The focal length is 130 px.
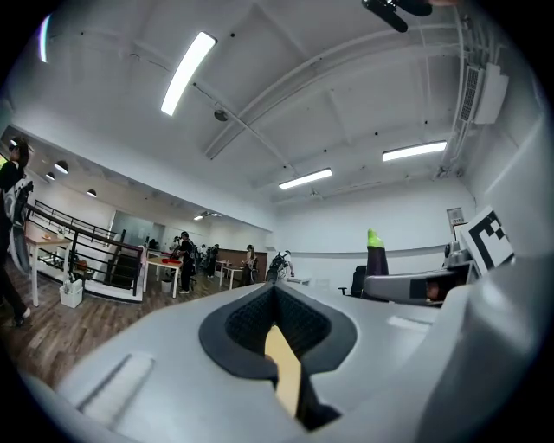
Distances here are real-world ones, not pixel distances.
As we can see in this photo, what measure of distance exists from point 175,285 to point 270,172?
3905 millimetres

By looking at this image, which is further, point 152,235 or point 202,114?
point 152,235

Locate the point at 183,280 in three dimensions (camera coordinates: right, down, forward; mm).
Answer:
(-2524, 1709, 3027)

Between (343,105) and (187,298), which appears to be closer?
(343,105)

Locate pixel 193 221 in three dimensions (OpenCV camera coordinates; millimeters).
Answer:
(-4127, 77, 6046)

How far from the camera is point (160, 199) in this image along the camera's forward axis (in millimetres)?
5113

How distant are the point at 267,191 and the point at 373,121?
3647 mm

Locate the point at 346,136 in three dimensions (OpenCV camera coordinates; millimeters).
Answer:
(1431, -1662, 2158)

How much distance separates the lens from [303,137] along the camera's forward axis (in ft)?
8.149

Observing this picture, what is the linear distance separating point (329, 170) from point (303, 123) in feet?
3.488

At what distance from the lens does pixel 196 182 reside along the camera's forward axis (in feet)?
9.402

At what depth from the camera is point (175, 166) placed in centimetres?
246.1

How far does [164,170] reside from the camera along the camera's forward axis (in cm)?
227.8

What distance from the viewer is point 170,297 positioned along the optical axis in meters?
2.314

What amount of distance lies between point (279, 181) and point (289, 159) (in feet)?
2.732

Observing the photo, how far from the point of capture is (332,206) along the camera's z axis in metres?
3.885

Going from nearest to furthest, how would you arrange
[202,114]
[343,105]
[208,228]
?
[343,105] → [202,114] → [208,228]

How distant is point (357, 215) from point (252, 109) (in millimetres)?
3656

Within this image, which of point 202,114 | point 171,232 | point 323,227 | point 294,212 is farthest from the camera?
point 171,232

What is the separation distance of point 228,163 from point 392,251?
5086mm

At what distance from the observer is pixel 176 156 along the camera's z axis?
97.20 inches

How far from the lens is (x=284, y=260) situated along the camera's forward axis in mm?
3762

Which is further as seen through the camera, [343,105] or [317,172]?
[317,172]
